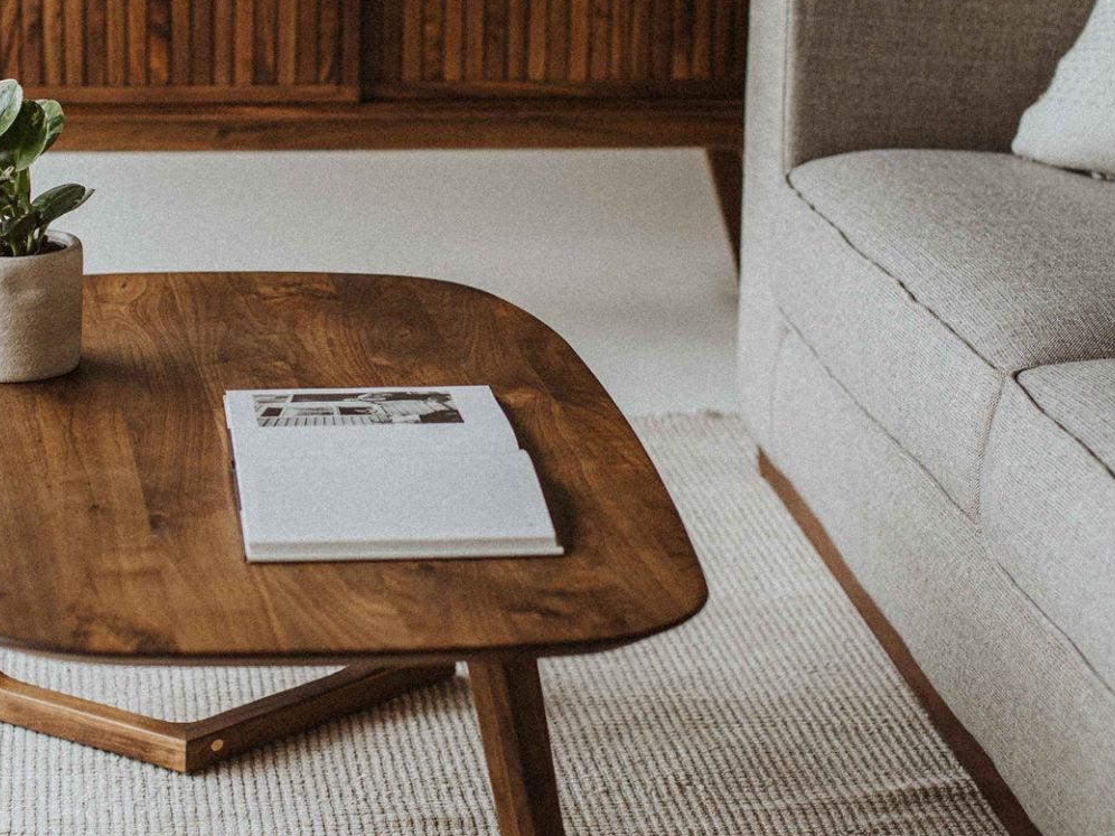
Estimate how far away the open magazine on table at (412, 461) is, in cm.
154.2
